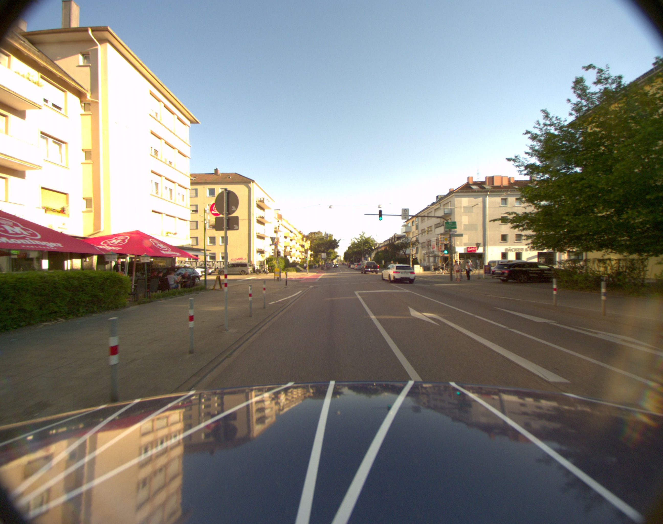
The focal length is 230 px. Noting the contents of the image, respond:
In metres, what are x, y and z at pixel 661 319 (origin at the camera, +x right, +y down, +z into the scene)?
(8.87, 1.47, 6.29)

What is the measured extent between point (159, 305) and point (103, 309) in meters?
2.15

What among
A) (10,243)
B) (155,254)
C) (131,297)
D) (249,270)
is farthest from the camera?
(249,270)

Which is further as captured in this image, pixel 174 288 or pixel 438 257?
pixel 438 257

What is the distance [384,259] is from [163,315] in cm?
5792

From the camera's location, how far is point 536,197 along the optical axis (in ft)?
35.0

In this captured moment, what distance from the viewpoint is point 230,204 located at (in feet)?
17.3

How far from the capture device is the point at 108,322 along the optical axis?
21.3 ft

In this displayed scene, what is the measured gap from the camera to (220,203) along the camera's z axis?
5.21 m

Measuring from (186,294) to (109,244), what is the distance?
11.7 feet

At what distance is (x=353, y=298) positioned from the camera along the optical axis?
1062 centimetres

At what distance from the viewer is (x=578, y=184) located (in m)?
8.90

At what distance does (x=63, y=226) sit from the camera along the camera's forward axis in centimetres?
990

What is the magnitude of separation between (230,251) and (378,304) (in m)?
36.4

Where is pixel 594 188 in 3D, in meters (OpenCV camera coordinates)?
(9.99, -2.89, 8.91)

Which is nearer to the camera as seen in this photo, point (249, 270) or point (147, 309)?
point (147, 309)

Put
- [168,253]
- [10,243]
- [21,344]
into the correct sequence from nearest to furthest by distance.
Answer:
[21,344] < [10,243] < [168,253]

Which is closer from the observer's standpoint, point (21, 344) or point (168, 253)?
point (21, 344)

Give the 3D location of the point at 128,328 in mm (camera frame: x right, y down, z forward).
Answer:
(-5228, 1625, 5952)

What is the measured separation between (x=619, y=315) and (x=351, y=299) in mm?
8356

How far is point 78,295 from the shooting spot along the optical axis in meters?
6.21

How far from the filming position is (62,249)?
22.2 ft

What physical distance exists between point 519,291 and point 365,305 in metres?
9.24
